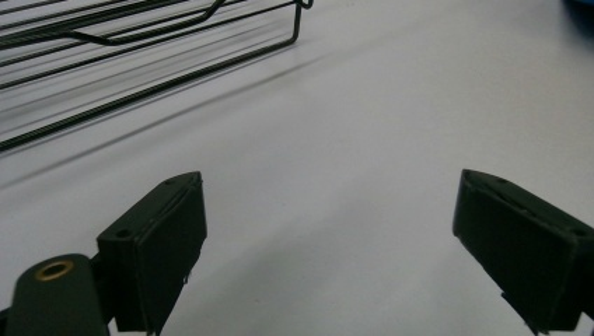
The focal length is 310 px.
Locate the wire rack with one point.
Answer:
(140, 42)

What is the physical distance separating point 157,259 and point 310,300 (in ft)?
0.251

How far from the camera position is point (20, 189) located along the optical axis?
0.486 feet

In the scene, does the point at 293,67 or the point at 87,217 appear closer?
the point at 87,217

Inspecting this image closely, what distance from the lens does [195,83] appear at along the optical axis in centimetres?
20.0

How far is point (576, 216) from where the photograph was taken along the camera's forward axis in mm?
155

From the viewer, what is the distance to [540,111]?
20.2 centimetres

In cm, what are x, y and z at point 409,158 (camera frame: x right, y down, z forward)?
(6.4, -0.5, 17.2)

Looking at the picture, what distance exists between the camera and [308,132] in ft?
0.591

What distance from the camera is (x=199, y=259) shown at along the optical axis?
0.133 m

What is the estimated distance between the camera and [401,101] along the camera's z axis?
0.200 meters

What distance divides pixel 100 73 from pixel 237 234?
15.2 cm

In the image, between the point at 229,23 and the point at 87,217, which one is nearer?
the point at 87,217

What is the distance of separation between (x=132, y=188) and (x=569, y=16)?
39.0 centimetres

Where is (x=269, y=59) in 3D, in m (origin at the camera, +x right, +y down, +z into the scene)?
(-0.020, -0.079, 0.220)

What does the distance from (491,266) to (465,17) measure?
27.0 centimetres

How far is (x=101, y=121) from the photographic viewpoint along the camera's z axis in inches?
6.96

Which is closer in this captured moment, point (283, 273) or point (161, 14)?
point (283, 273)
